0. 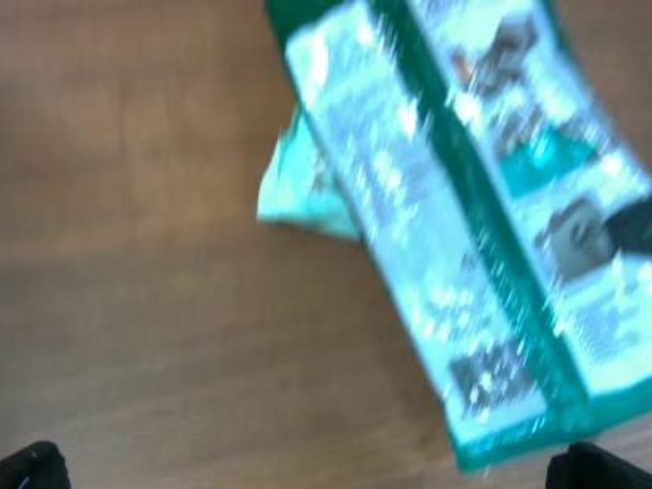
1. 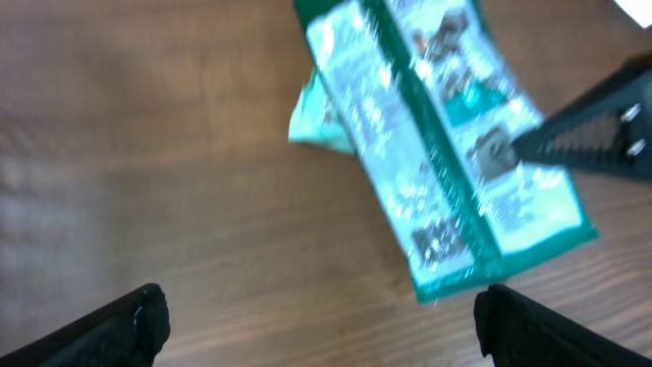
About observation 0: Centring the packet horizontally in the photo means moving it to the left.
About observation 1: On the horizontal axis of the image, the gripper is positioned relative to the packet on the left.
